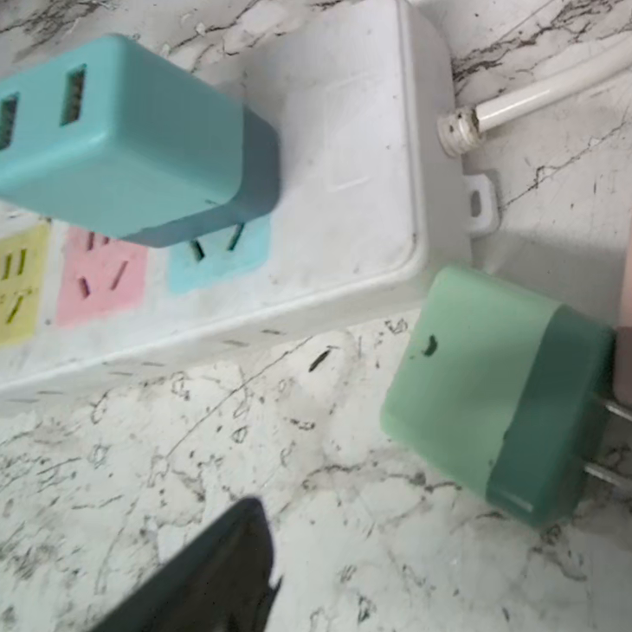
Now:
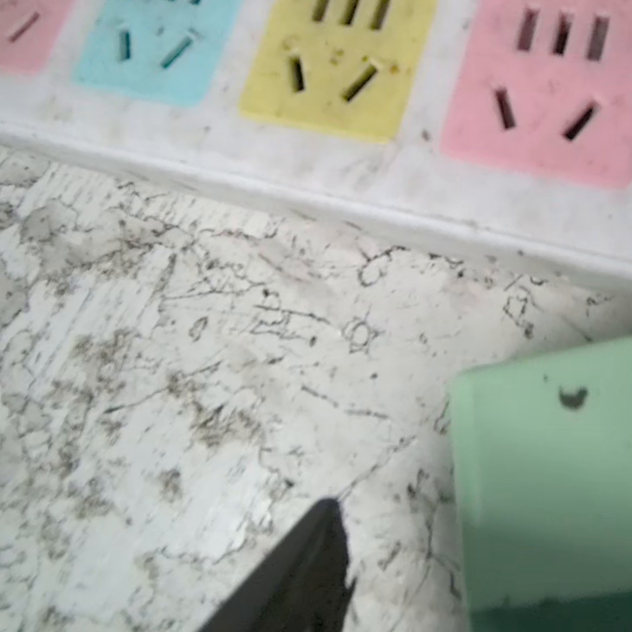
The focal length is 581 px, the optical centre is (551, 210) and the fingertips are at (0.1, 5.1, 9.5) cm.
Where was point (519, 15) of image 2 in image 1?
[85, 231]
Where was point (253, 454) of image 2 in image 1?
[52, 567]
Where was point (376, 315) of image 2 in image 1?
[105, 437]
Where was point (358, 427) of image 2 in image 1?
[108, 511]
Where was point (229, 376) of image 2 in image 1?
[30, 527]
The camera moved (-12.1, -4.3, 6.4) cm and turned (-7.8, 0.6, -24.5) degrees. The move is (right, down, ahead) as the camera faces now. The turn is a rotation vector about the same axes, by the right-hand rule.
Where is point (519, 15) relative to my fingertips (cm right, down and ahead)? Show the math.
Match in image 1: (85, 231)
Lens distortion: small
Without the rotation = (85, 231) rotated by (7.8, -0.6, 24.5) degrees = (113, -50)
Parallax in x = 113 - 519 = -406 px
Pixels from centre = 113 - 551 = -438 px
Depth = (focal length · move right - pixels from centre · move ahead) / parallax = (581 · (-12.1) - (-438) · 6.4) / (-406) = (-7030.1 - (-2803.2)) / (-406) = -4226.9 / (-406) = 10.4 cm
Right of the camera ≈ -0.6 cm
Down from the camera ≈ -3.3 cm
From the fingertips = (right, down, depth) - fingertips = (-0.6, -3.3, 10.4) - (0.1, 5.1, 9.5) = (-0.7, -8.4, 0.9) cm
Would closing now pinch that exact spot? no
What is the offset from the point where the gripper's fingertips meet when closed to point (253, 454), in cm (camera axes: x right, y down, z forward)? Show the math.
Match in image 1: (52, 567)
Lens distortion: small
Without the rotation = (52, 567) rotated by (7.8, -0.6, 24.5) degrees = (-19, 247)
Parallax in x = -19 - 253 = -272 px
Pixels from centre = -19 - 551 = -570 px
Depth = (focal length · move right - pixels from centre · move ahead) / parallax = (581 · (-12.1) - (-570) · 6.4) / (-272) = (-7030.1 - (-3648)) / (-272) = -3382.1 / (-272) = 12.4 cm
Right of the camera ≈ -6.4 cm
Down from the camera ≈ 4.9 cm
From the fingertips = (right, down, depth) - fingertips = (-6.4, 4.9, 12.4) - (0.1, 5.1, 9.5) = (-6.5, -0.2, 2.9) cm
Would closing now pinch that exact spot? no
